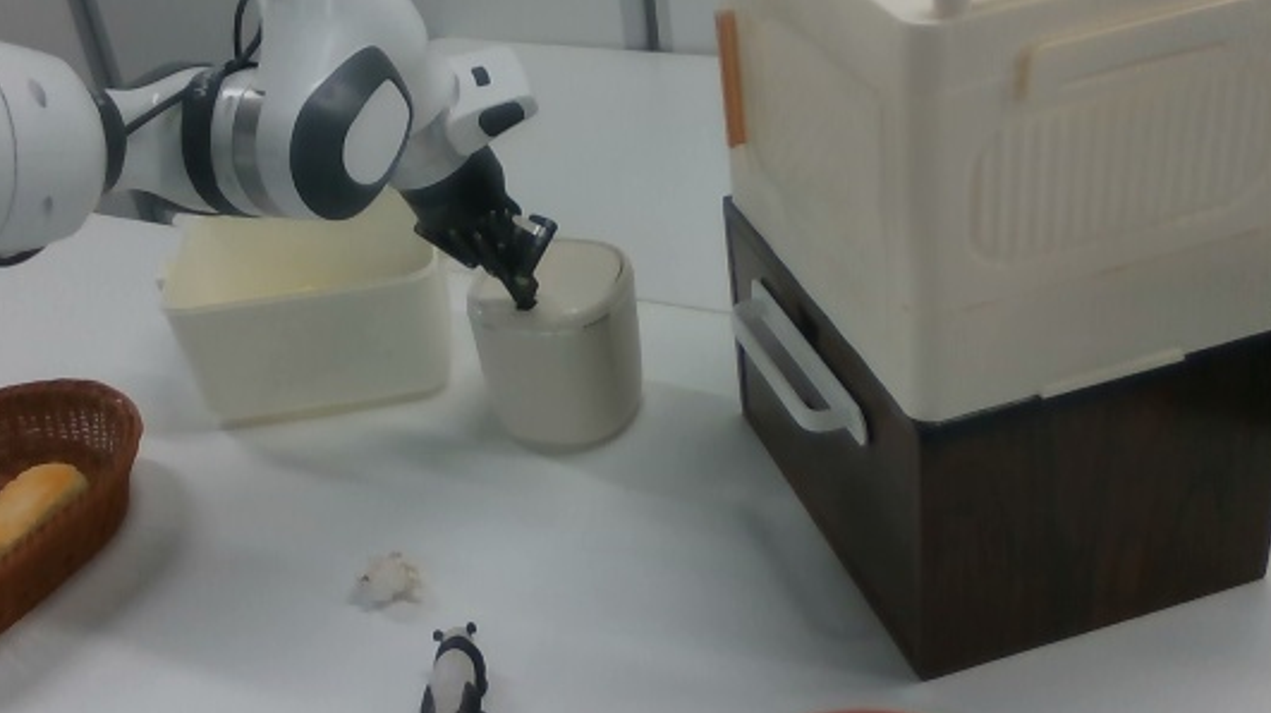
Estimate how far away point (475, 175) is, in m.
1.038
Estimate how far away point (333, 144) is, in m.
0.882
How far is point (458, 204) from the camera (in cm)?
104.3
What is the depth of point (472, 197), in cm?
104.5
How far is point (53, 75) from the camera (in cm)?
71.2
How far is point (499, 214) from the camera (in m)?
1.069
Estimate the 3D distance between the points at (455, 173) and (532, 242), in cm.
8.4
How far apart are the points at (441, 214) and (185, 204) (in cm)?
18.5
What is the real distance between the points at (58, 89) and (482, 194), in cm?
38.6
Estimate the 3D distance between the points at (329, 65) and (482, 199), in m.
0.189
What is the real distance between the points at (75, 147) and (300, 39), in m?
0.215
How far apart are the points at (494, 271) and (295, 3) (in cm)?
31.2
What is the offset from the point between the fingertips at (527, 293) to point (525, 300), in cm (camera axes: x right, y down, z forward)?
-0.1, 0.7, -1.4
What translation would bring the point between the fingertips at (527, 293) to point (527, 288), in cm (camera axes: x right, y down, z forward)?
0.1, -0.2, -2.5
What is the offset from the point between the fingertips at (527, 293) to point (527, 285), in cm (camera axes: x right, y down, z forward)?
0.1, -0.4, -2.7
